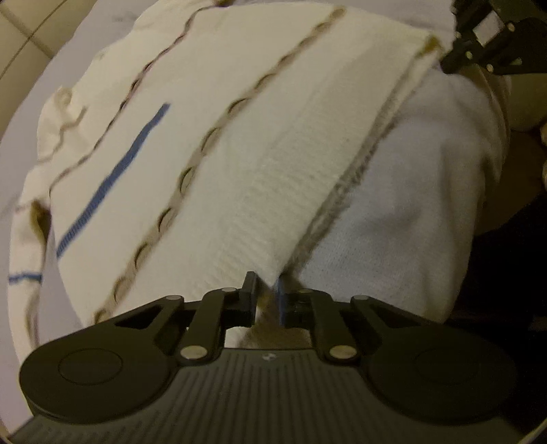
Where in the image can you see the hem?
(272, 263)

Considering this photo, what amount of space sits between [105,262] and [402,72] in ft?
1.236

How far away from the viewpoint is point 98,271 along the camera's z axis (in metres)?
0.227

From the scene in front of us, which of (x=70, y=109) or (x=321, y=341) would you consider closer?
(x=321, y=341)

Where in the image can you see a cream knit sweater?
(239, 153)

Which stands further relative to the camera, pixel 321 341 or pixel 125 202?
pixel 125 202

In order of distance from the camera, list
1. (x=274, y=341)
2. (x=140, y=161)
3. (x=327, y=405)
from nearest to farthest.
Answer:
1. (x=327, y=405)
2. (x=274, y=341)
3. (x=140, y=161)

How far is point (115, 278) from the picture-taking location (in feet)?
0.721

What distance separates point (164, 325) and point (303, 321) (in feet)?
0.182

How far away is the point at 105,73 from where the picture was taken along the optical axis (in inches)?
15.71

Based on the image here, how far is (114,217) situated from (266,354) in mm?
257

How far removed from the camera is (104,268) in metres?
0.227

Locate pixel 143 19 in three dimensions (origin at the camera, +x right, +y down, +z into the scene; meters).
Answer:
(-0.336, -0.521, 0.445)

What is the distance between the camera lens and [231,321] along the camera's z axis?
0.100 metres

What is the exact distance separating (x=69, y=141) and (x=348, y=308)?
1.714 ft

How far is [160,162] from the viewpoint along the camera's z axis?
0.253 m

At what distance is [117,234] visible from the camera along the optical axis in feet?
0.777

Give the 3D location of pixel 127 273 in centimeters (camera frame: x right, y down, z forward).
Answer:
(-14.3, 5.6, 21.8)

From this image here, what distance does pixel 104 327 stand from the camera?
0.063 m
